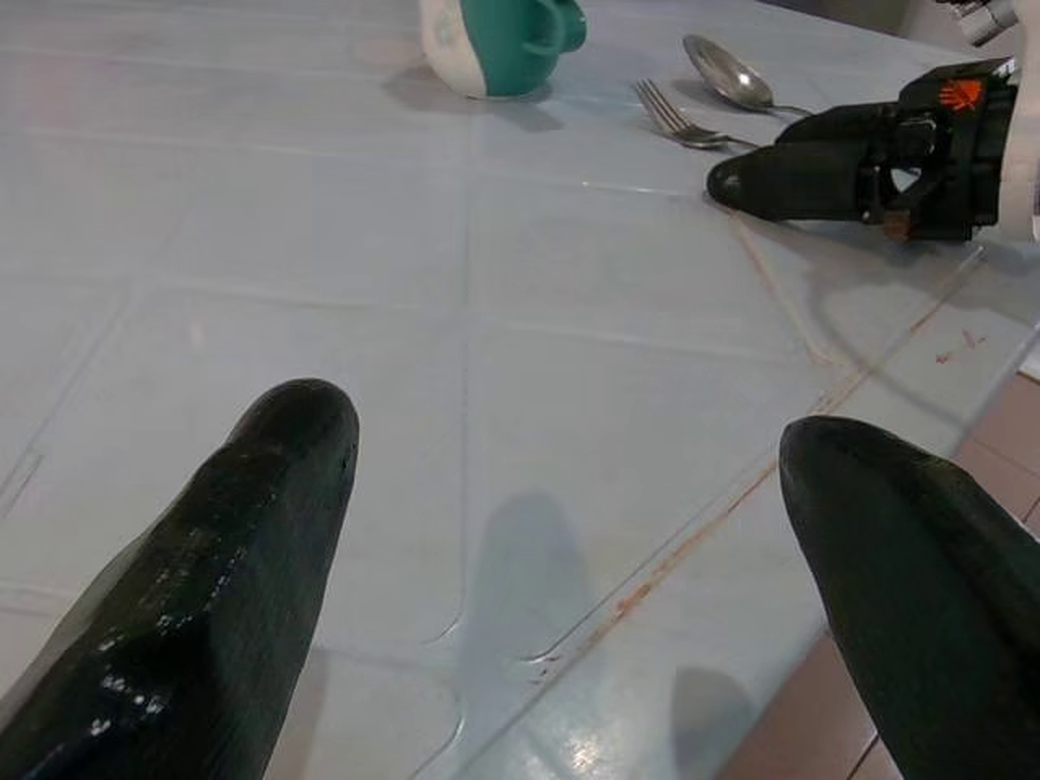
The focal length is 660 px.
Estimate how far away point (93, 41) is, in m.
0.381
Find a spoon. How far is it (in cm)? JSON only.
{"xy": [732, 77], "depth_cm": 35.9}
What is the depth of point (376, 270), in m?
0.230
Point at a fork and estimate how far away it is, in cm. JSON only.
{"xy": [684, 130], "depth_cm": 33.1}
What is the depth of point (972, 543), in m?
0.066
